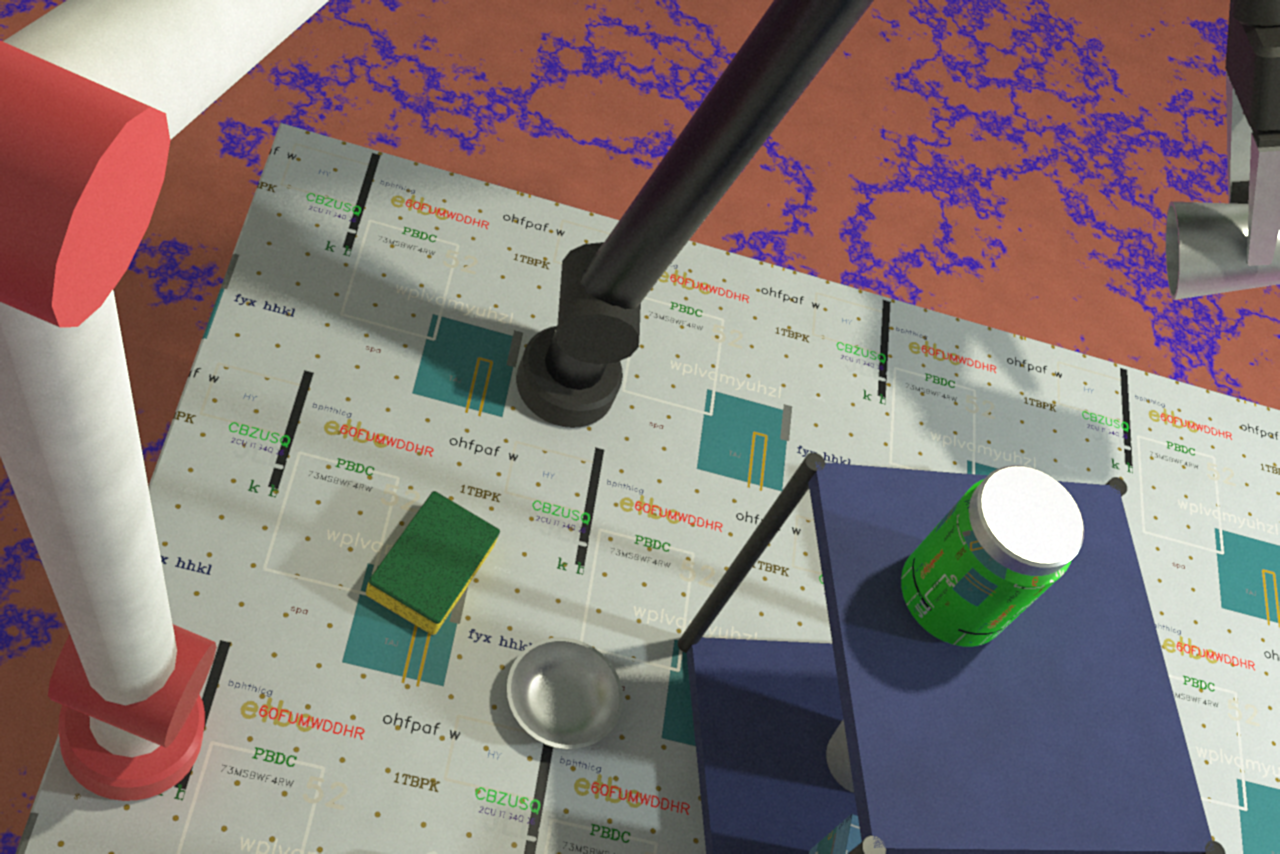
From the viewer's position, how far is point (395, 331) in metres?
1.363

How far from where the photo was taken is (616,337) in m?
1.257

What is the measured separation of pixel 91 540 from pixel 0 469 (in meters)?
1.292

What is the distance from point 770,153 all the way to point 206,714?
5.289 feet

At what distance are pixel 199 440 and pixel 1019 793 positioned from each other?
2.233 ft

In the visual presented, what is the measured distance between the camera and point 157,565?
82.6 centimetres

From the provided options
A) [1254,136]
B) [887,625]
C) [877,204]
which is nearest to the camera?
[887,625]

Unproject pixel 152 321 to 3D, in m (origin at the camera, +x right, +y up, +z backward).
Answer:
(-0.629, 0.136, -2.064)

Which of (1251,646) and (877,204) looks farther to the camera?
(877,204)

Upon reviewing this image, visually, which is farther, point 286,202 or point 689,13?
point 689,13

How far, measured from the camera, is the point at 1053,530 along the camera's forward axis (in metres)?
0.924

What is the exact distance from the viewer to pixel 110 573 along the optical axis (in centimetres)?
76.2

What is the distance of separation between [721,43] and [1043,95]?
0.592 metres

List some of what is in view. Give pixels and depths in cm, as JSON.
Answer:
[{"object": "jar", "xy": [992, 555], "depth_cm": 91.8}, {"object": "sponge", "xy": [432, 562], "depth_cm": 122.8}]

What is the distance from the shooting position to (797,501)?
1075 mm

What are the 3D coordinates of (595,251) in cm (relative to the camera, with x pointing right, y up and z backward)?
(-3.5, 13.9, -126.8)

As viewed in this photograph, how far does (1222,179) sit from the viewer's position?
110.27 inches

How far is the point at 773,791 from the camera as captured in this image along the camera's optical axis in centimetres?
121.5
